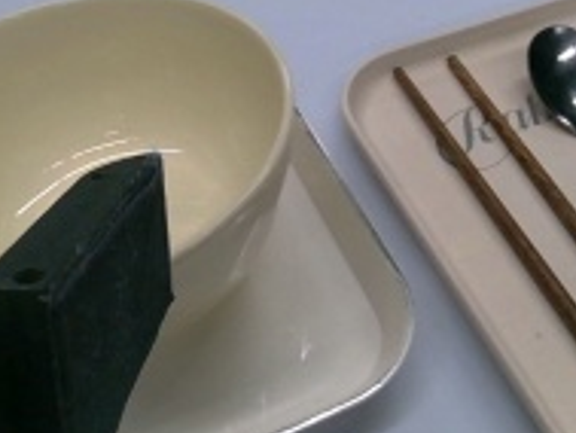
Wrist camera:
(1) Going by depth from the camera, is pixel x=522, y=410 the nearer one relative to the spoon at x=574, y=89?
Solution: Yes.
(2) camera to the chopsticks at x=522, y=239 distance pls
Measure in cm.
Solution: Approximately 21.8cm.
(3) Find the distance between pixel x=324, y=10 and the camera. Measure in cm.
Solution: I'd estimate 31.8cm.
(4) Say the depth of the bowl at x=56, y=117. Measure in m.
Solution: Roughly 0.235m from the viewpoint.
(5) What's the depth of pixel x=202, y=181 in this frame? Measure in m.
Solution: Around 0.241m.
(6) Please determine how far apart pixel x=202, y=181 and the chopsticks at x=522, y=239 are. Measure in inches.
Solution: Roughly 4.4in in a straight line.
